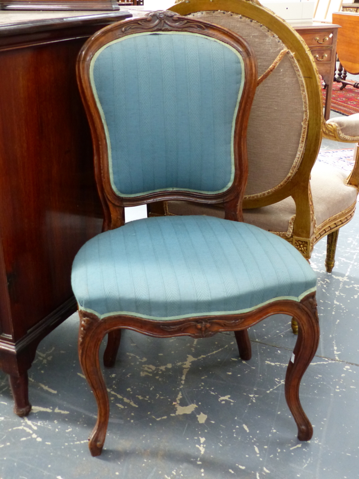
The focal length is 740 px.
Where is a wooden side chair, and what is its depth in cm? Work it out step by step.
Pixel: (192, 159)
Edges: (152, 14), (299, 437)
Size in the image = sqrt((299 - 152)^2 + (437 - 14)^2) = 448 px
True size: about 98.5 cm
Depth = focal length * true size / size in the image = 740 * 98.5 / 448 = 162.7 cm
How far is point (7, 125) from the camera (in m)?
1.511
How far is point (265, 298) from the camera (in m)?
1.502
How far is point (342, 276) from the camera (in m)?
2.324
